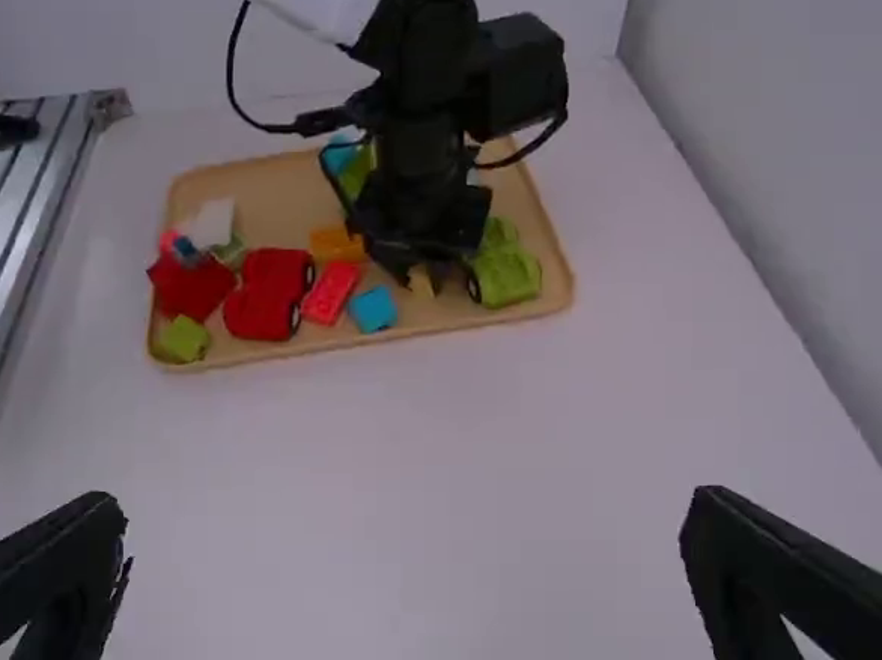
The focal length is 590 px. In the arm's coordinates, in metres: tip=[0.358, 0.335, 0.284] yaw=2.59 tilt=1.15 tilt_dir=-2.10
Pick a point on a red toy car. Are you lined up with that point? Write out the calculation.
Red toy car: pixel (270, 295)
Where the gripper would land if lowered straight down: below the image
Error right in the image ≈ -0.131 m
Error up in the image ≈ 0.301 m
Image right, in the arm's axes = (cos(yaw), sin(yaw)) = (cos(2.59), sin(2.59)) = (-0.852, 0.524)
Image up, in the arm's axes = (-sin(yaw), cos(yaw)) = (-0.524, -0.852)
Move = error right * image right + error up * image up = -0.131 * (-0.852, 0.524) + 0.301 * (-0.524, -0.852) = (-0.046, -0.325) m
New position = tip + move = (0.358, 0.335) + (-0.046, -0.325) = (0.312, 0.010) m
Length of the move = sqrt((-0.046)^2 + (-0.325)^2) = 0.328 m
Lined up (within 0.02 m)? 0.328 >= 0.02, so no
